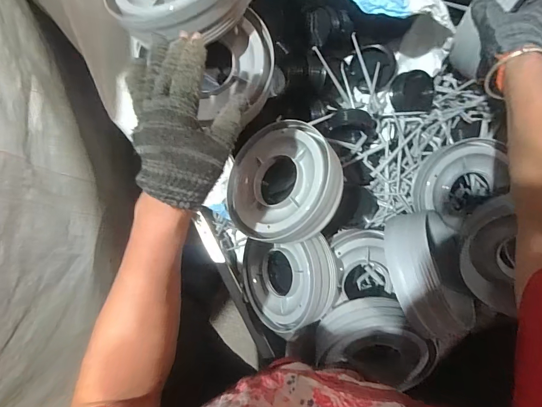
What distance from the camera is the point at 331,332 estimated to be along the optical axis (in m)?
0.447

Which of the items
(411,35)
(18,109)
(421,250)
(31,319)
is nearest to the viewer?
(421,250)

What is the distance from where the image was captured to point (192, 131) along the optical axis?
0.282 metres

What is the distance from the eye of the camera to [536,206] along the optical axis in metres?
0.298

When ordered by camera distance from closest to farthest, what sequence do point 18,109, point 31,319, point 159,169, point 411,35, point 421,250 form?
point 159,169 < point 421,250 < point 18,109 < point 31,319 < point 411,35

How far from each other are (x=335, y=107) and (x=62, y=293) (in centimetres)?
52.8

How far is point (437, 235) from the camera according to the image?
503 millimetres

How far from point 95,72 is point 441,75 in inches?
21.00

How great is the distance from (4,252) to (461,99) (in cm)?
70.3

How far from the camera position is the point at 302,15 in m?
0.511

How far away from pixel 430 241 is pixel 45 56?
63.2 centimetres

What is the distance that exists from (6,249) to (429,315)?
1.710 feet

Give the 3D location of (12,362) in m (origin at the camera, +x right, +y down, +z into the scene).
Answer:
(-0.373, 0.228, 0.490)

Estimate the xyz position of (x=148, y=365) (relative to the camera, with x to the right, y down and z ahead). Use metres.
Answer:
(-0.112, 0.148, 0.311)

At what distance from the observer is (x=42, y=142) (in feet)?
1.539

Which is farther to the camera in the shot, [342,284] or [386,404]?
[342,284]

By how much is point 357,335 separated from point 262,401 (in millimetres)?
186

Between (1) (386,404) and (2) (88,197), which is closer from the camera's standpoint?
(1) (386,404)

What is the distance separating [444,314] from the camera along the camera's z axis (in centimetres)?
38.0

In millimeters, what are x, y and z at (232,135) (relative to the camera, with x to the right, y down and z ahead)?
(-35, -62, 310)

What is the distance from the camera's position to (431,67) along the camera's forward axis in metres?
0.550

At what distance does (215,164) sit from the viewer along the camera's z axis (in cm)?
30.1

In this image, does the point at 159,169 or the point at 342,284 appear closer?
the point at 159,169
